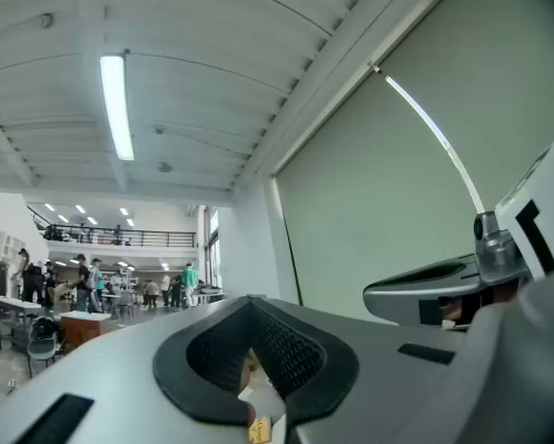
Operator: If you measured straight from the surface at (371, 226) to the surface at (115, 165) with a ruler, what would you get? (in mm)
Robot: roughly 2918 mm
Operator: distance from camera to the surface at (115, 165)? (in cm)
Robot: 151.0 cm, roughly.
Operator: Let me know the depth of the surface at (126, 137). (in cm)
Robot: Close to 111.1 cm.
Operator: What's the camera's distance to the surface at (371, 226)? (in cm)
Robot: The surface at (371, 226) sits about 125.8 cm away.
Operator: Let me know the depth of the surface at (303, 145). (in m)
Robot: Approximately 1.900 m.
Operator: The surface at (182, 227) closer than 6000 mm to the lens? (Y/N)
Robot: Y
